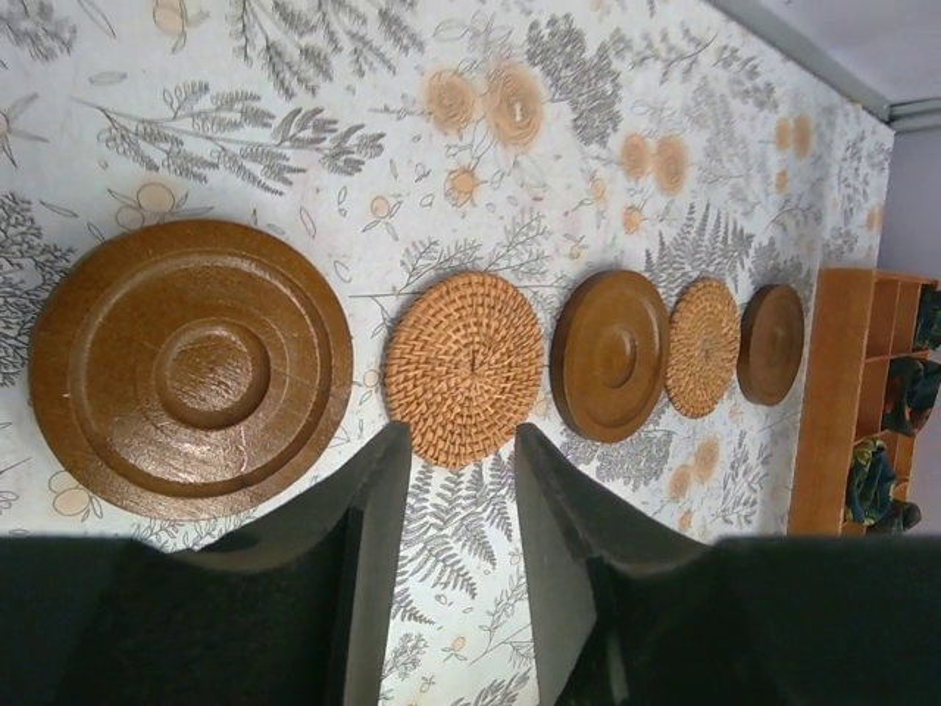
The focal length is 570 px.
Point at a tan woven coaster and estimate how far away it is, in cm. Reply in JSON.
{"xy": [703, 322], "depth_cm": 42.8}
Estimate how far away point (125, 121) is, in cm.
18.6
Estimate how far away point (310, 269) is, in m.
0.22
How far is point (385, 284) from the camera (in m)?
0.26
